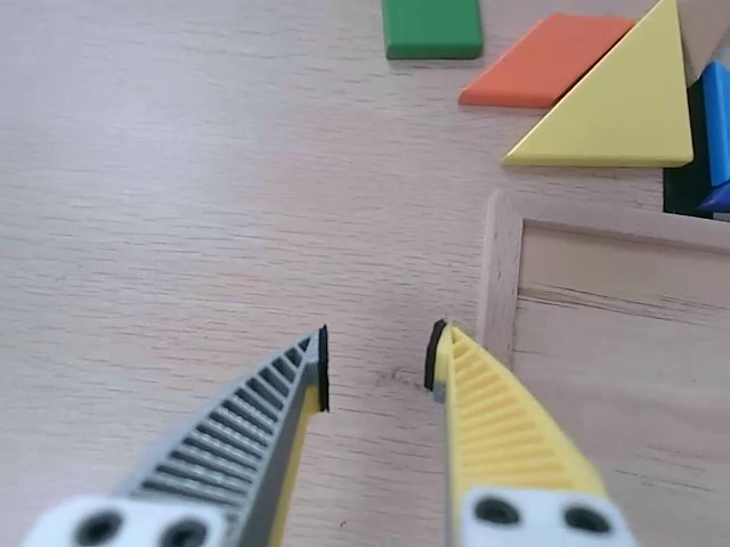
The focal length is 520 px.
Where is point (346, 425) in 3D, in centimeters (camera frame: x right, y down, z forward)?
(-0.2, 5.1, 16.6)

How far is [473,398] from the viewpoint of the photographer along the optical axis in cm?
10.8

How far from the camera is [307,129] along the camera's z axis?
183 mm

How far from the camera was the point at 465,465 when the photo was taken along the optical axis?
9.1 cm

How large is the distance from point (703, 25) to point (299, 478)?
21.6 cm

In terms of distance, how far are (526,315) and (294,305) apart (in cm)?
7.8

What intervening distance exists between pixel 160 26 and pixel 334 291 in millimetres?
114

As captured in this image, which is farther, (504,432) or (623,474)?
(623,474)

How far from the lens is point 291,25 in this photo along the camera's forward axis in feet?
0.624

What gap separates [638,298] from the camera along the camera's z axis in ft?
0.585

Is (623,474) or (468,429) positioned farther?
(623,474)

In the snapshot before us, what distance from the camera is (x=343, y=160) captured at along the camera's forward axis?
0.182m

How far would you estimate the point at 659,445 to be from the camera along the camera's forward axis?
170 mm

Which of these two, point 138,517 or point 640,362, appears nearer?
point 138,517

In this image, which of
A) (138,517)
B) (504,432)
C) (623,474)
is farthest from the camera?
(623,474)

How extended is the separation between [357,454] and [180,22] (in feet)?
0.532

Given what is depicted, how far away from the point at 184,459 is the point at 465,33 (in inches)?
6.64

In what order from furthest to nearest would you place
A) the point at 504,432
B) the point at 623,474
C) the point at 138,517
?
1. the point at 623,474
2. the point at 504,432
3. the point at 138,517

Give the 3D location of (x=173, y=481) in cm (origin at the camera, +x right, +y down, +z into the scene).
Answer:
(-2.9, 3.4, 8.4)

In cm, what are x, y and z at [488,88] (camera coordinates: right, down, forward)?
(4.8, -6.3, 18.5)

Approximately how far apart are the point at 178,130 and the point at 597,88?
5.77 inches

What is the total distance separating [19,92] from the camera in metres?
0.179

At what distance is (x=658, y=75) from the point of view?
18.3 centimetres
